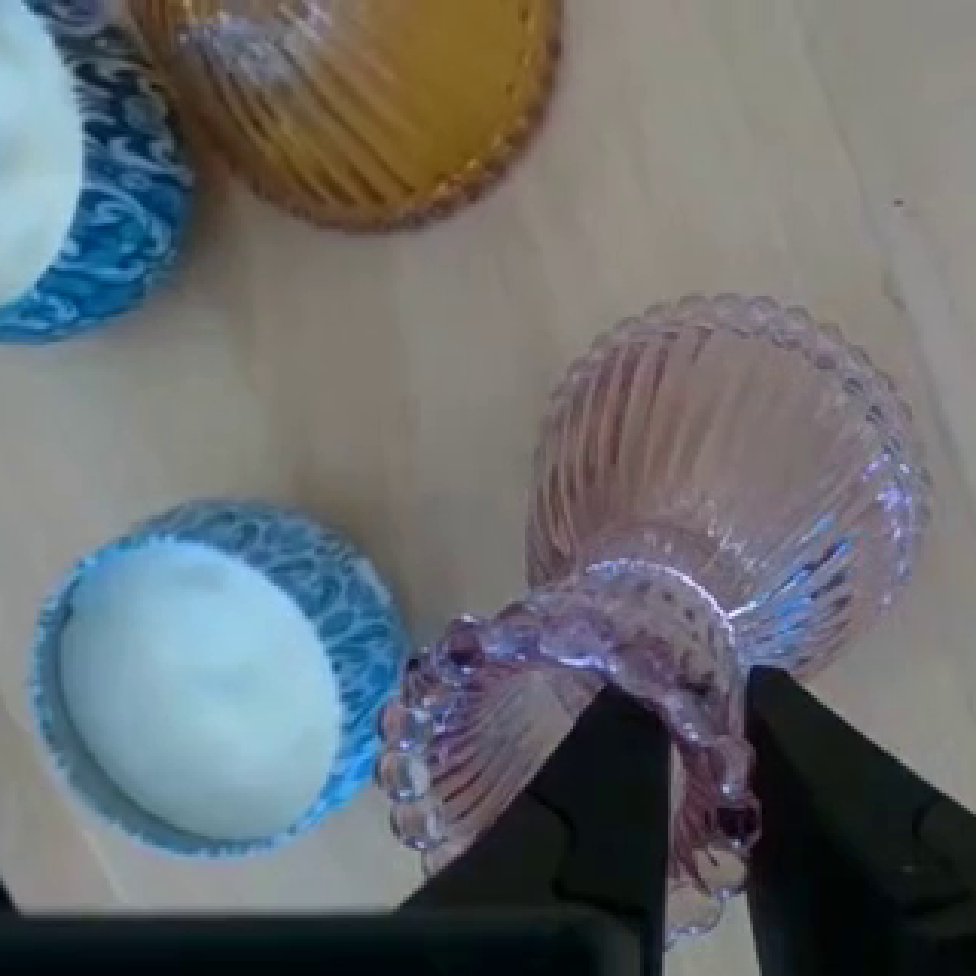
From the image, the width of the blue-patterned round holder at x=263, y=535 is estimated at 7 centimetres.
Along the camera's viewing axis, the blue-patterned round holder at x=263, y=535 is 17 centimetres out.
